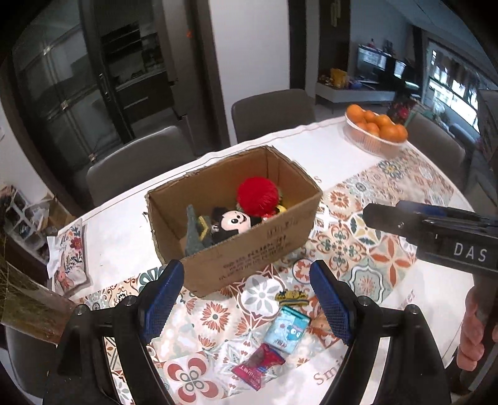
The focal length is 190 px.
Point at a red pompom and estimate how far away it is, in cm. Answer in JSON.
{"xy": [256, 196], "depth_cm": 34.0}
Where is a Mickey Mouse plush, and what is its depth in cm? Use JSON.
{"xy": [233, 222], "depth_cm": 33.5}
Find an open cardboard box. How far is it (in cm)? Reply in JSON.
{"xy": [249, 246], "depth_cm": 24.7}
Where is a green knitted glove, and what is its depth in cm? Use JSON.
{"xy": [193, 238], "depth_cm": 29.8}
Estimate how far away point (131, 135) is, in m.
1.144
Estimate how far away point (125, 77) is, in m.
2.080
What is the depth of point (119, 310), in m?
0.064
